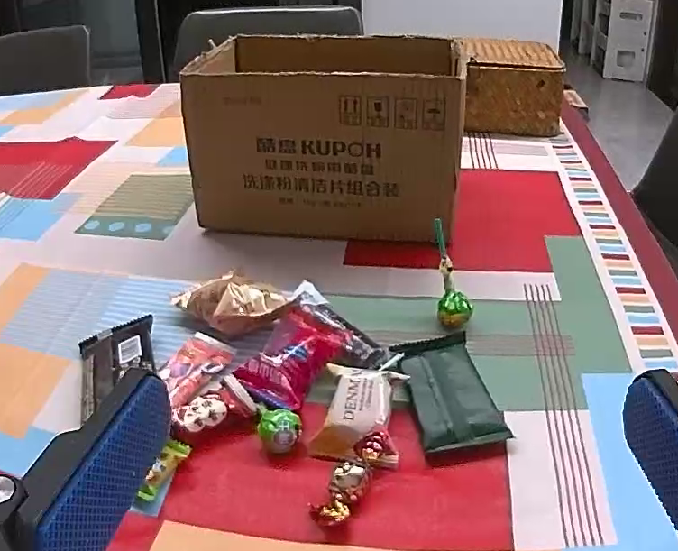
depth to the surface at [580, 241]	469 millimetres
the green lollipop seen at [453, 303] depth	380 millimetres
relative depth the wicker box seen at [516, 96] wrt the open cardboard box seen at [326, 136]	220 millimetres
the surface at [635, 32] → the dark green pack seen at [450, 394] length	3708 millimetres
